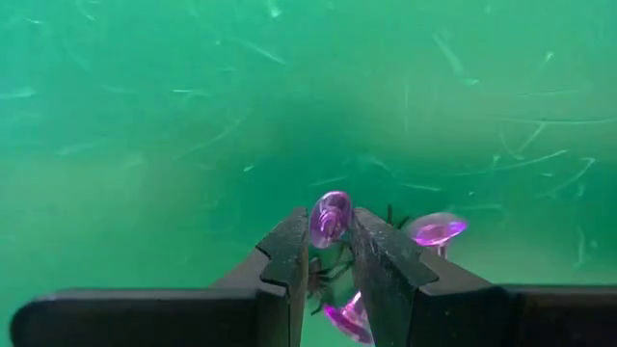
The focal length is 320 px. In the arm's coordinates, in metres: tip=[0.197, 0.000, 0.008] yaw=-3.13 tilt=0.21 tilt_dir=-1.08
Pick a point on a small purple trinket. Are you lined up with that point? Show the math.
Small purple trinket: at (329, 217)
Going straight down, the gripper lands at: (337, 212)
Offset right in the picture ≈ -0.003 m
Offset up in the picture ≈ -0.002 m
Picture right, in the arm's axes = (cos(yaw), sin(yaw)) = (cos(-3.13), sin(-3.13)) = (-1.000, -0.012)
Picture up, in the arm's axes = (-sin(yaw), cos(yaw)) = (0.012, -1.000)
Move = offset right × picture right + offset up × picture up = -0.003 × (-1.000, -0.012) + (-0.002) × (0.012, -1.000) = (0.003, 0.002) m
New position = tip + move = (0.197, 0.000) + (0.003, 0.002) = (0.200, 0.002) m
Distance to move = √(0.003² + 0.002²) = 0.004 m
Lined up (within 0.02 m)? 0.004 < 0.02, so yes
